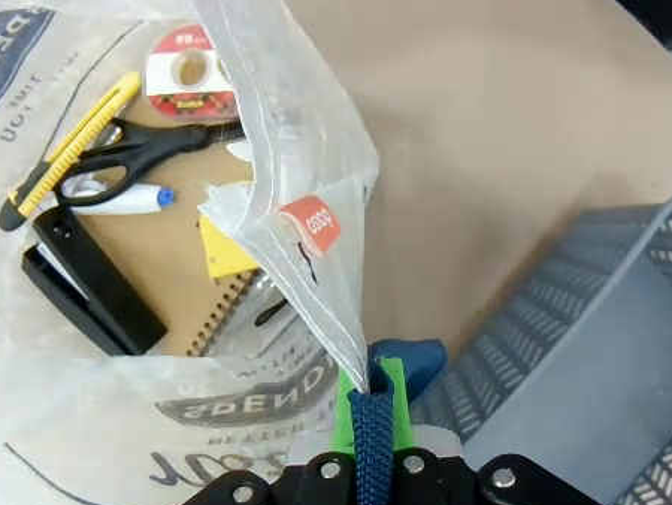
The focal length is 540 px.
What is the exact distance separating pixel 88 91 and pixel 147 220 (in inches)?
4.09

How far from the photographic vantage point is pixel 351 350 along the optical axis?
12.5cm

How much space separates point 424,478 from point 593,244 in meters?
0.244

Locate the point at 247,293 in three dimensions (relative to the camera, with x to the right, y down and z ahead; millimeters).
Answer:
(-59, 27, 356)

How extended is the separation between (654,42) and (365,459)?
433 mm

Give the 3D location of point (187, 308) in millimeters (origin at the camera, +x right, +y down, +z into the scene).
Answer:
(-101, 38, 357)

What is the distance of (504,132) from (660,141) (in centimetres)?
14.0

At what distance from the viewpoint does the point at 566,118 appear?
37.7cm

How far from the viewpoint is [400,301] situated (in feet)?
1.243

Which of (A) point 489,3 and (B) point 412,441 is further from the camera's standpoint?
(A) point 489,3

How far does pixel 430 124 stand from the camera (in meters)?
0.375

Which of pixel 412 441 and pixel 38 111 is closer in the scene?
pixel 412 441

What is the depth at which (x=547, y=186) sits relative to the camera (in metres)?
0.379

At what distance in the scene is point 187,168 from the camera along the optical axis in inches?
13.92

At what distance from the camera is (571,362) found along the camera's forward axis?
35.8cm

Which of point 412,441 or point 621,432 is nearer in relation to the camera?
point 412,441

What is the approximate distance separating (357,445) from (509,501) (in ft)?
0.114

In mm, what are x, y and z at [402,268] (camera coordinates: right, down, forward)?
(47, 11, 378)

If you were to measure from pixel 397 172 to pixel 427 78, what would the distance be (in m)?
0.073

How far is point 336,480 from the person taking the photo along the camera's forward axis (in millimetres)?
98

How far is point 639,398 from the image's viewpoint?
0.357 m
